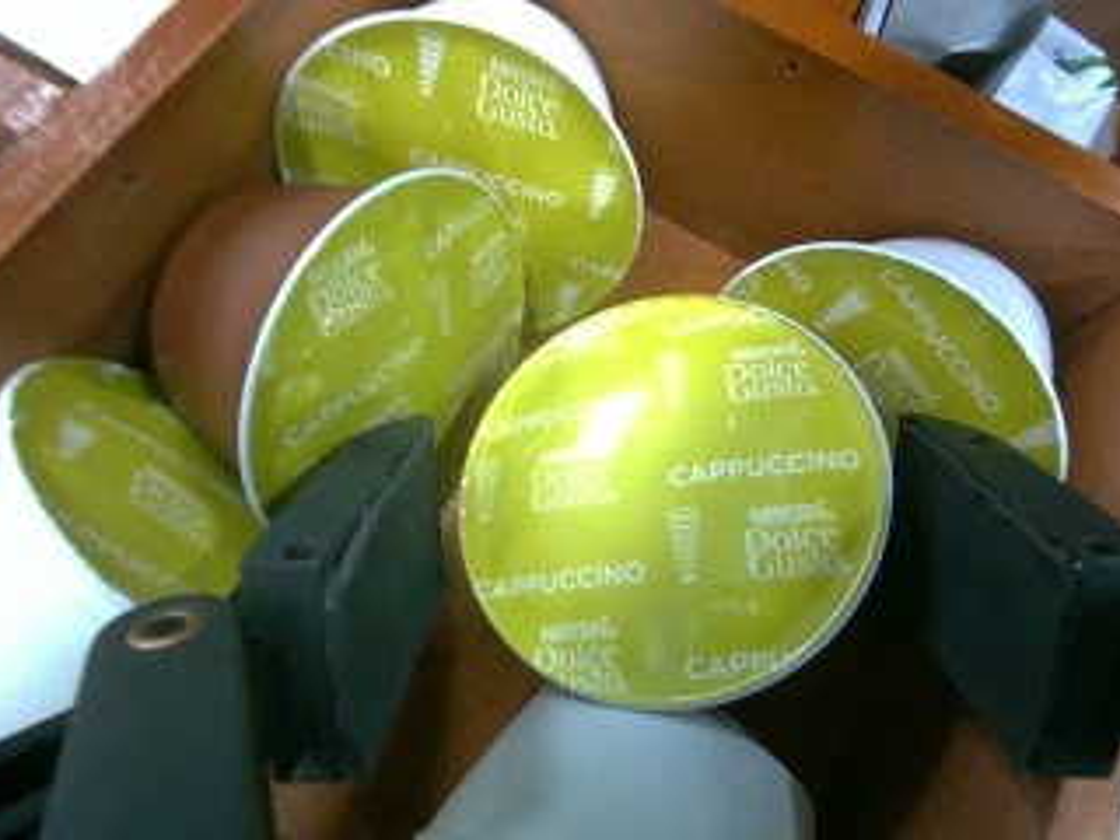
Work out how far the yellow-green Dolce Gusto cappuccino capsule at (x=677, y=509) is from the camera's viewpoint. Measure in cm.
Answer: around 7.8 centimeters
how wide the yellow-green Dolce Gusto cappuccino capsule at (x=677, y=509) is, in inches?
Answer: around 1.8 inches
